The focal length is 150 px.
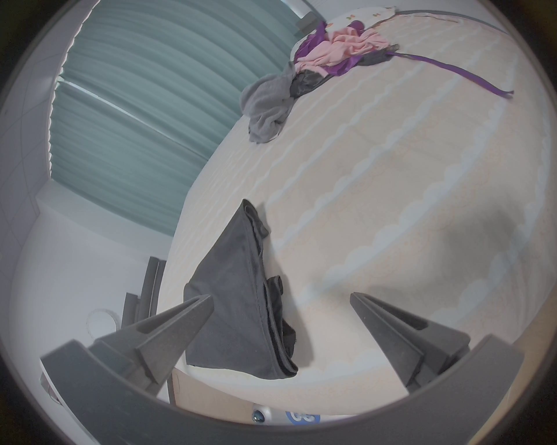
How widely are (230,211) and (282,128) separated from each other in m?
0.237

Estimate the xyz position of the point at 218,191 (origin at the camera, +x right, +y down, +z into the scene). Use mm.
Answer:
(-207, -109, 498)

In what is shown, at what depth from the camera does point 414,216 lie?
3.69 inches

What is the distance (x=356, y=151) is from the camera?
15.7 cm

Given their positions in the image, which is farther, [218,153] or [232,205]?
[218,153]

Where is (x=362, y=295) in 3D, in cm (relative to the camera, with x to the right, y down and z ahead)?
(5.2, 4.5, 8.0)

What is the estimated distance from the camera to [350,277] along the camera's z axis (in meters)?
0.116

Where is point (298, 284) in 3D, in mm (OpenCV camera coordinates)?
(22, 65, 150)

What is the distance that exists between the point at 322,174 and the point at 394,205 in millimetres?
97

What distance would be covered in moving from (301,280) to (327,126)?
0.232m

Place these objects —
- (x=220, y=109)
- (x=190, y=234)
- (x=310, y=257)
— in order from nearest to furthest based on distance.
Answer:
(x=310, y=257), (x=190, y=234), (x=220, y=109)

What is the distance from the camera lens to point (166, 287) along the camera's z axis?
62.7 centimetres

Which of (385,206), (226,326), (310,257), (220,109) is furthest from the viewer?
(220,109)

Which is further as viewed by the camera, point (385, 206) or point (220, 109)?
point (220, 109)

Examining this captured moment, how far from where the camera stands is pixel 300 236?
0.568ft

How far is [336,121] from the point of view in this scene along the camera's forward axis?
0.201 metres

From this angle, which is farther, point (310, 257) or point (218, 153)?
point (218, 153)

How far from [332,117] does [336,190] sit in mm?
151

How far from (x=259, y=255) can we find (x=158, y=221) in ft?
8.778

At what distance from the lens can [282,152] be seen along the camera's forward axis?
279 mm

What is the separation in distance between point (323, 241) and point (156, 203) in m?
2.480

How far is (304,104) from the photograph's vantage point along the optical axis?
0.307 meters

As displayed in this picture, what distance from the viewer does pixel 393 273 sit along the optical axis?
0.303ft
